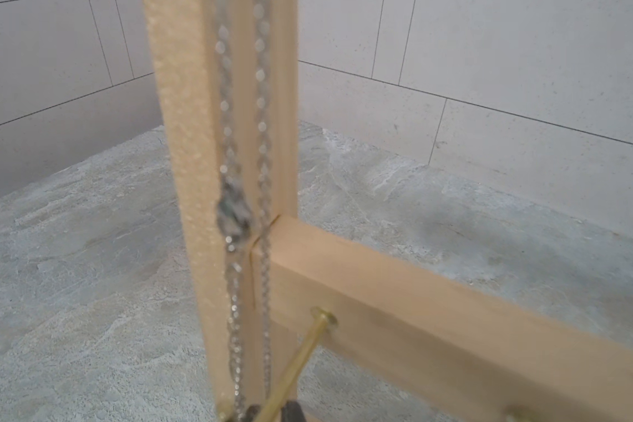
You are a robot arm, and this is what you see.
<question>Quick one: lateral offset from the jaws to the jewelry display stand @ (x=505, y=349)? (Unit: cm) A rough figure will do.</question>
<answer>right 4</answer>
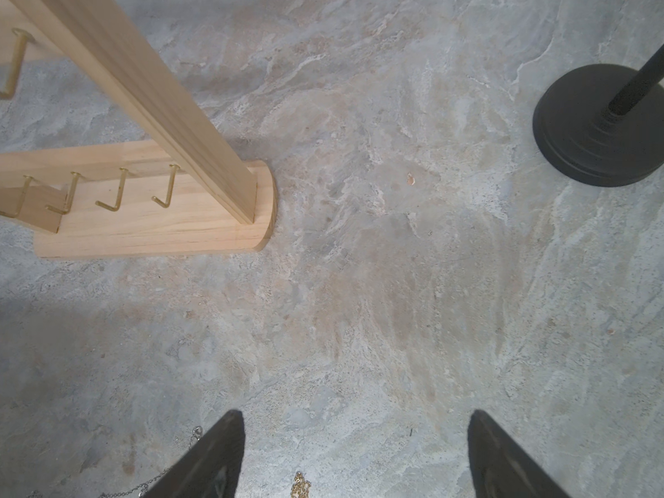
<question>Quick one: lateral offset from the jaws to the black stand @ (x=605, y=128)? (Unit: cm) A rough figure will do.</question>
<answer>right 23</answer>
